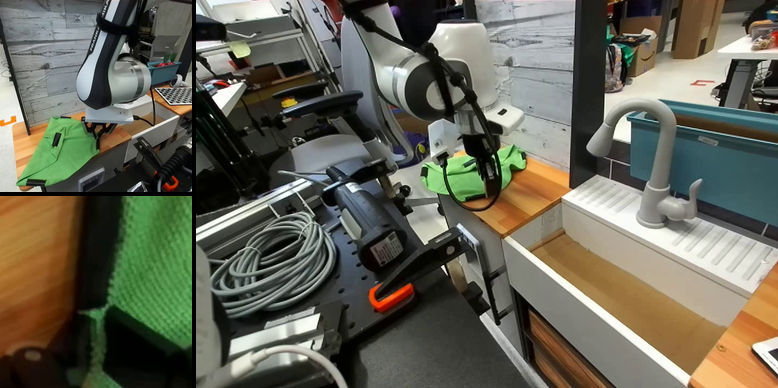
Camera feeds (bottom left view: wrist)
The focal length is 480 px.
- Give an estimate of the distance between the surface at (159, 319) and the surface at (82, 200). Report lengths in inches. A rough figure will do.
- 2 in
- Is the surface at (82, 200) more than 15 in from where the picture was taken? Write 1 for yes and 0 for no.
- 0
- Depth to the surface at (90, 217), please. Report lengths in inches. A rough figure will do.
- 6 in
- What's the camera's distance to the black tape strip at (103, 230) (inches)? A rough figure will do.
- 6 in
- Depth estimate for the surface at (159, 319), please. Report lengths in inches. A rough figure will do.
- 7 in
